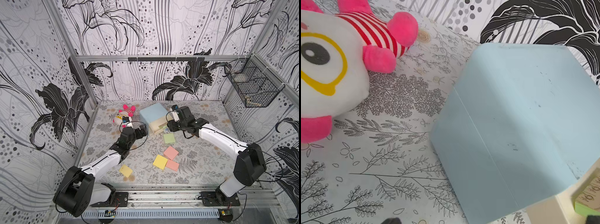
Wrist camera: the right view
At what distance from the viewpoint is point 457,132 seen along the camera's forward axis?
215mm

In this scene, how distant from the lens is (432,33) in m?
0.426

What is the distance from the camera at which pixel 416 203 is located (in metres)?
0.245

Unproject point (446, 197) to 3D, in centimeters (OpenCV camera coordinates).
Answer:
(-0.3, 10.3, 25.7)

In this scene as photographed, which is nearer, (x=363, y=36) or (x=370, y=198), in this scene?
(x=370, y=198)

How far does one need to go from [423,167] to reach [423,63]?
0.596 ft

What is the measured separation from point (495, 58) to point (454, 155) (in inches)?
4.60

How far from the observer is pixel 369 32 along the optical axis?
0.273 metres

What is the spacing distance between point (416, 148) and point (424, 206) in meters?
0.072

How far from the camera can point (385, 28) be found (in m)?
0.293

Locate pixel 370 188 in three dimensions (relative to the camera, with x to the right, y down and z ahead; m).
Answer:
(-0.084, 0.079, 0.239)

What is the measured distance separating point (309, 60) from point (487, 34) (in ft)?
1.182

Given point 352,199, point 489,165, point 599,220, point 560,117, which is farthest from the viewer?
point 352,199

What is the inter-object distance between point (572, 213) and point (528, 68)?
13.9cm

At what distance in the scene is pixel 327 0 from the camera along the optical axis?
368mm

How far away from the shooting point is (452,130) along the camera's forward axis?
223mm

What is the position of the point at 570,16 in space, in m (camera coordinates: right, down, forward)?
(0.282, -0.211, 0.417)

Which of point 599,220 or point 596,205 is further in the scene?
point 596,205

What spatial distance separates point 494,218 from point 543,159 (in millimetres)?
96

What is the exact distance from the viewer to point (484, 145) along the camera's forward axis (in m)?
0.181

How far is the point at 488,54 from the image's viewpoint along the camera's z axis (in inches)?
6.57

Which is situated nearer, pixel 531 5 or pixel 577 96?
pixel 577 96

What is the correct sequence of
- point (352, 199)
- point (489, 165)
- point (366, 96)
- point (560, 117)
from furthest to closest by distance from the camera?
point (366, 96), point (352, 199), point (489, 165), point (560, 117)
